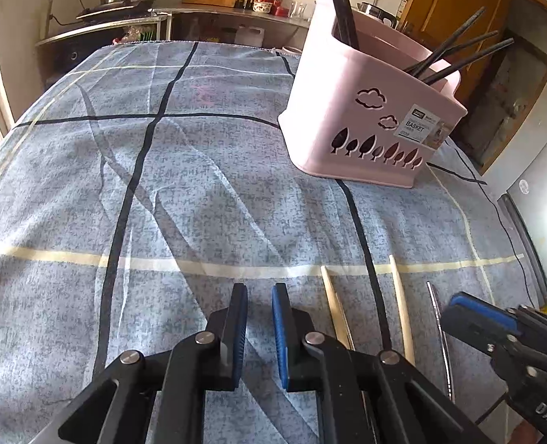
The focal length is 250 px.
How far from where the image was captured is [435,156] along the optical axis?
1.028ft

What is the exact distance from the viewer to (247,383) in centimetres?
9.9

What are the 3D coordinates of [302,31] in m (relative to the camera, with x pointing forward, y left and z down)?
(1.178, -0.195, -1.190)

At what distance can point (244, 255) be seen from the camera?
14.0 cm

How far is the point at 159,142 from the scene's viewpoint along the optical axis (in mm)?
176

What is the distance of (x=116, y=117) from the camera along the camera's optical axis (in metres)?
0.185

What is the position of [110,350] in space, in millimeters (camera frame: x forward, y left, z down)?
(89, 80, 64)

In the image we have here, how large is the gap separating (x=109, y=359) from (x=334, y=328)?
0.123 m

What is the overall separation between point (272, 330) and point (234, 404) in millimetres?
44

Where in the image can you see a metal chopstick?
[441,332]

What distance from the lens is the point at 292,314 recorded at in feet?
0.314

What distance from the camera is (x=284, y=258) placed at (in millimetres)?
146

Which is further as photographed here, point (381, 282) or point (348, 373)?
point (381, 282)

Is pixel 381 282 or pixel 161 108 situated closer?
pixel 381 282

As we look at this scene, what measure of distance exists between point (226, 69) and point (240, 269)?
0.981ft

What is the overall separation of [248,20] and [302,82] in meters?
1.333

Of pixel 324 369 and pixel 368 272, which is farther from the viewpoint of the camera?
pixel 368 272

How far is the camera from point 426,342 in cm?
13.4

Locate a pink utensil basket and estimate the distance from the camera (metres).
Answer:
[367,119], 0.167 metres
